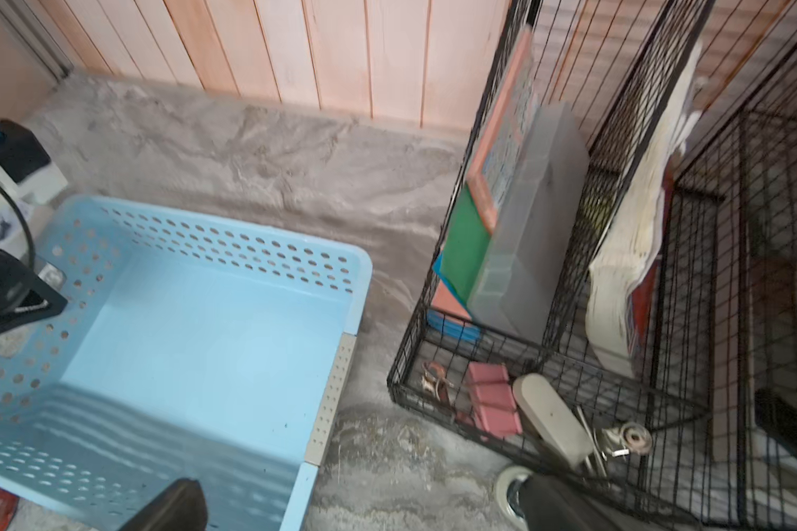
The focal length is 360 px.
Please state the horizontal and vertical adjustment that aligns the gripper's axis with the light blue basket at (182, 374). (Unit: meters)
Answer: left 0.181 and down 0.126
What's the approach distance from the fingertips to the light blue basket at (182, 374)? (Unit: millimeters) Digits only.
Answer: 207
